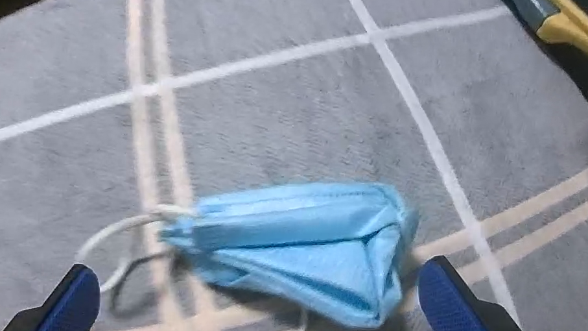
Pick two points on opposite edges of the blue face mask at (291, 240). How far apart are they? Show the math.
Actual span ≈ 7.7 cm
Opposite edges: (179, 217), (398, 263)
Apparent span = √((398 - 179)² + (263 - 217)²) = 224 px
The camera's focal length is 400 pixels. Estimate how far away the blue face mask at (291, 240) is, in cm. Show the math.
Depth = focal length · actual span / apparent span = 400 · 7.7 / 224 = 13.8 cm
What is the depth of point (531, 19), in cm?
19.4
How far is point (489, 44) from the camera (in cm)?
20.3
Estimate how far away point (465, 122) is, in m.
0.180
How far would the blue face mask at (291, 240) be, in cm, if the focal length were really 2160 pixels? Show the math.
Depth = focal length · actual span / apparent span = 2160 · 7.7 / 224 = 74.2 cm
